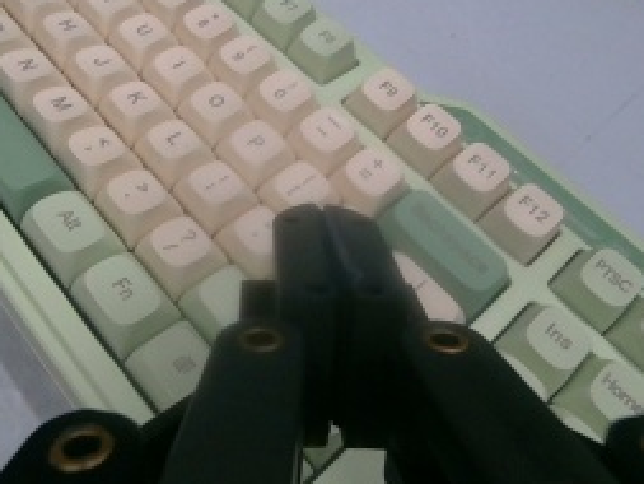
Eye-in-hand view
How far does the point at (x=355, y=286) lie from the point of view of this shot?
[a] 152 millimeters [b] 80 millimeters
b

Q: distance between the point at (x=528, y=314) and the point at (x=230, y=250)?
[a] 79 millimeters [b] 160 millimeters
a

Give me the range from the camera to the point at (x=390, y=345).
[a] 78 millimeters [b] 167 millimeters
a

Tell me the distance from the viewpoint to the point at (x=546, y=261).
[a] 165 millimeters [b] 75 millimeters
a

